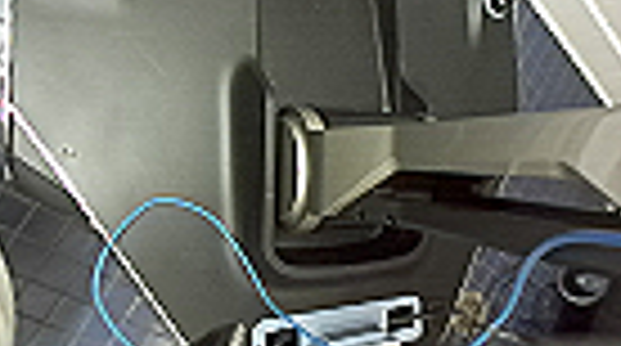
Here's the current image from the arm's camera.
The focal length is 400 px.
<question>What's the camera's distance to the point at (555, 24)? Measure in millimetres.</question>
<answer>Around 1170 millimetres.</answer>
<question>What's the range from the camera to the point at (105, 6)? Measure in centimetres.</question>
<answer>Around 37.3 centimetres.</answer>
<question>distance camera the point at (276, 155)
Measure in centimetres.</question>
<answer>Around 40.3 centimetres.</answer>
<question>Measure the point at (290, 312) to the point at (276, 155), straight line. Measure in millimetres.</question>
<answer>Around 172 millimetres.</answer>
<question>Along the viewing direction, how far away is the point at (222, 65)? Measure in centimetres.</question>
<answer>Around 41.8 centimetres.</answer>
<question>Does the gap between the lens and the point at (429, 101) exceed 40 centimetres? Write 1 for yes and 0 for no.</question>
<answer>1</answer>
